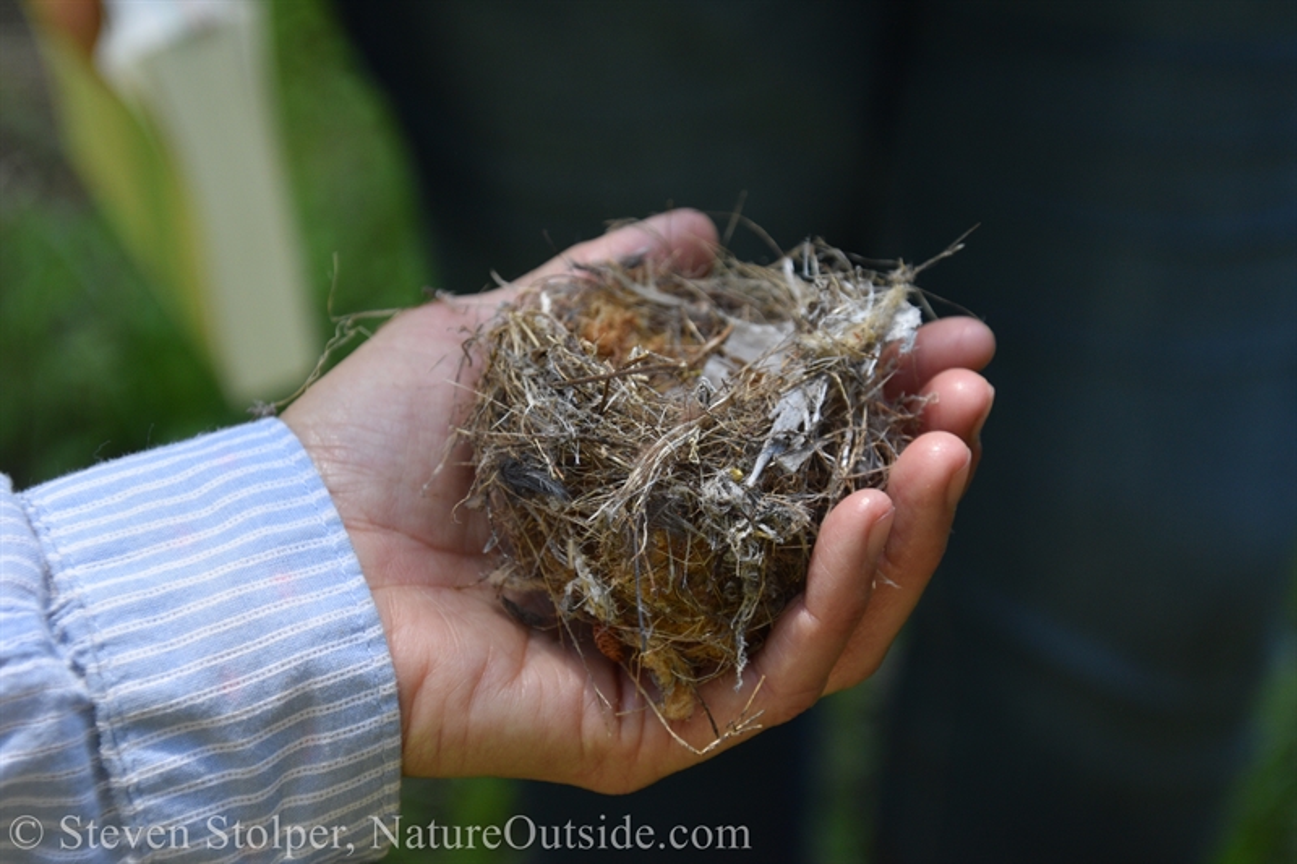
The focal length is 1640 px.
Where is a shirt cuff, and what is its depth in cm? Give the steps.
Position in the image: (226, 644)
Edge pixels: (138, 456), (320, 855)
Size in the image = sqrt((320 - 138)^2 + (855 - 456)^2) = 439 px
Physical size: about 8.6 cm
Depth = focal length * physical size / size in the image = 1640 * 8.6 / 439 = 32.1 cm
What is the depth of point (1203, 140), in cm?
39.7
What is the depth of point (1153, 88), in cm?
39.7
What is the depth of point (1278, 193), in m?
0.404
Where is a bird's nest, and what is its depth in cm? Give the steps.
Position in the image: (684, 448)
Edge pixels: (516, 610), (898, 266)
Size in the image = sqrt((898 - 516)^2 + (610 - 266)^2) = 514 px
Physical size: about 10.7 cm
Depth = focal length * physical size / size in the image = 1640 * 10.7 / 514 = 34.1 cm
